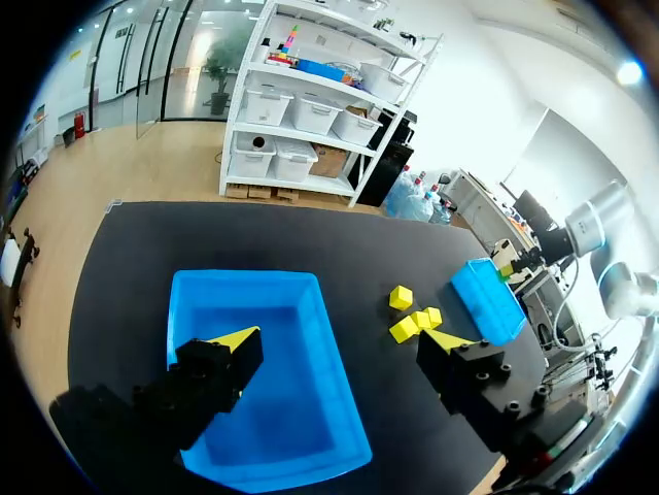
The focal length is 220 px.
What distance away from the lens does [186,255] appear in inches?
10.66

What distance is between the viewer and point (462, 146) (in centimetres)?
223.4

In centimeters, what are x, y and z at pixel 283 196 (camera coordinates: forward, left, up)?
(158.6, 42.7, 42.5)

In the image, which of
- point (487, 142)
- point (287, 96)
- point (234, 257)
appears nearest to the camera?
point (234, 257)

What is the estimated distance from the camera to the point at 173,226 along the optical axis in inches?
11.32

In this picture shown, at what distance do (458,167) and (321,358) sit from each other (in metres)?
3.066

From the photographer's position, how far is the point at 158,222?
0.276 metres

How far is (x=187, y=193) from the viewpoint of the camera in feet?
4.077

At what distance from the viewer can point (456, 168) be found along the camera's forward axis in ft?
8.156

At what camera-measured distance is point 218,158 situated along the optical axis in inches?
64.27

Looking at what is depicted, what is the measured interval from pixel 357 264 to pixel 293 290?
17.2cm

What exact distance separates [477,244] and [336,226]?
2.204 ft

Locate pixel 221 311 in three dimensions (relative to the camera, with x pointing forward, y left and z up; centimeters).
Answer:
(24.4, 15.3, -7.8)

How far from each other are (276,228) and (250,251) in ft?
0.243

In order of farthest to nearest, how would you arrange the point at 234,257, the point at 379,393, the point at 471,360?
the point at 234,257, the point at 379,393, the point at 471,360

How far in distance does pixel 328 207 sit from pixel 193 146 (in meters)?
1.537

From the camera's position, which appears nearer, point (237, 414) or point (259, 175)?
point (237, 414)

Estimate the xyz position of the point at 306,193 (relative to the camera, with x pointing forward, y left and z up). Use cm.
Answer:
(176.2, 27.8, 49.2)

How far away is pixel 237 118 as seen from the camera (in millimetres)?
1092

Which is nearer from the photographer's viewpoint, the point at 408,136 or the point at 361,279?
the point at 361,279

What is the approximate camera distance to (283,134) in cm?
120.3

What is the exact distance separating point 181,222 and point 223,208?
87mm

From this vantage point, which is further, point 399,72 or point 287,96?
point 399,72
